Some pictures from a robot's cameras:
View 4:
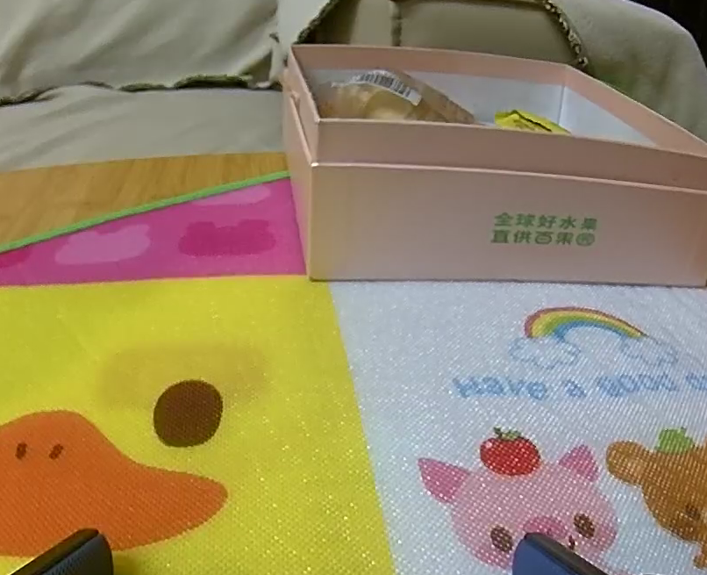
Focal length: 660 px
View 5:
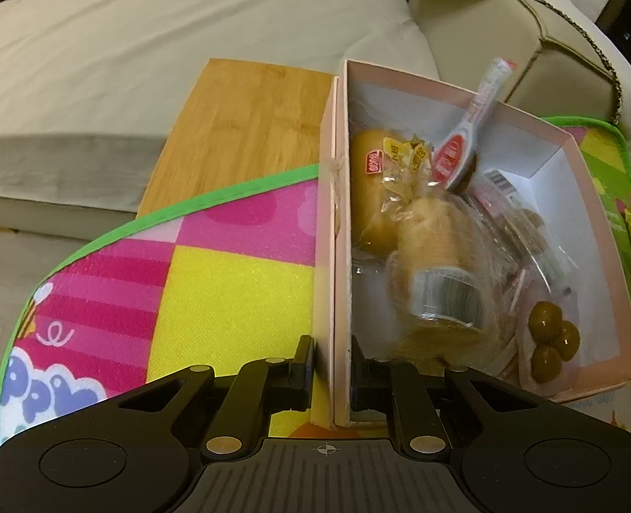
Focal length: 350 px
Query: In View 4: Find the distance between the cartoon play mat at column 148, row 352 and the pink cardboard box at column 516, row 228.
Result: 14.9 centimetres
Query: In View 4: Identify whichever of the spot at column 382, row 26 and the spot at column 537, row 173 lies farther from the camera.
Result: the spot at column 382, row 26
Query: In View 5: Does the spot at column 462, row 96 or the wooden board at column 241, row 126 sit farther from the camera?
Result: the wooden board at column 241, row 126
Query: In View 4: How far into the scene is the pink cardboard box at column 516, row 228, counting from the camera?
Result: 26.1 centimetres
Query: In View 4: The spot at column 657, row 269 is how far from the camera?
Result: 27.9 centimetres
